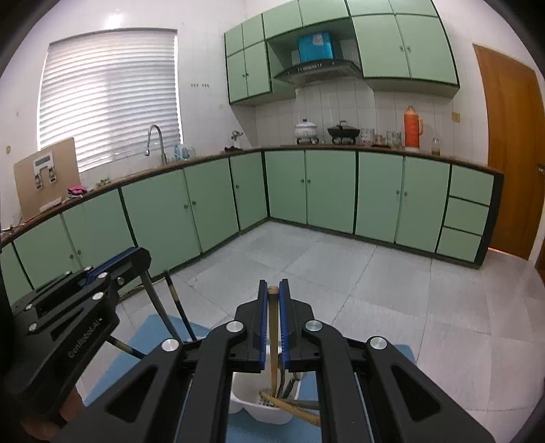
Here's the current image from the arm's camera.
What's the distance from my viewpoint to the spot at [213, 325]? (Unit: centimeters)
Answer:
Maybe 98.3 centimeters.
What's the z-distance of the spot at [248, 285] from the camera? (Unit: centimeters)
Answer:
128.4 centimeters.
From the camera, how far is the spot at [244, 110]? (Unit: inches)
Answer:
Looks like 89.1 inches.
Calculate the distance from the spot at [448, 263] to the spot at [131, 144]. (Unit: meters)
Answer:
About 2.770 meters apart.
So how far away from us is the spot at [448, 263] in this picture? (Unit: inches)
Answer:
It's 46.4 inches away.
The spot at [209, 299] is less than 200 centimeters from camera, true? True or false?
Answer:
true
